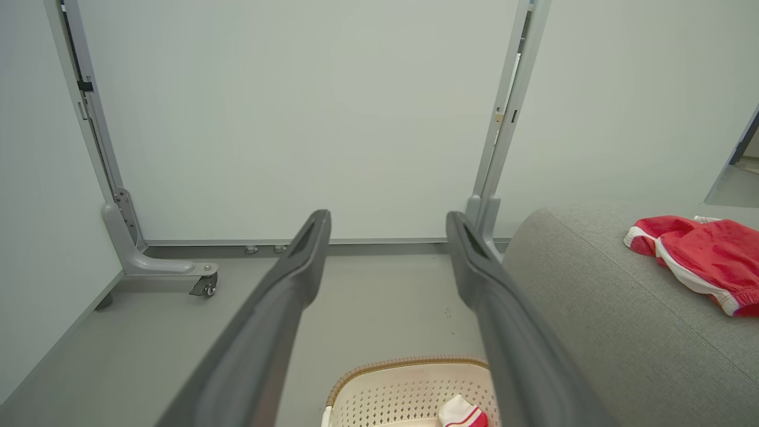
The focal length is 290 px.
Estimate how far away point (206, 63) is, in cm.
62.1
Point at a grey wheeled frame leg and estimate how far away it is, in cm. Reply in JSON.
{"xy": [140, 265], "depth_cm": 67.3}
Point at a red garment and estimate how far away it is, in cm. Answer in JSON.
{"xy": [702, 247], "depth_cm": 40.6}
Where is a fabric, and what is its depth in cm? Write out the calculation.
Position in the image: (465, 411)
Endpoints: (438, 410), (481, 410)
Apparent size = 481 - 438 = 43 px
Physical size ≈ 7.4 cm
Distance from the camera = focal length * physical size / apparent size = 290 * 7.4 / 43 = 49.9 cm
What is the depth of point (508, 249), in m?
0.71
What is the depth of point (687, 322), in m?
0.36
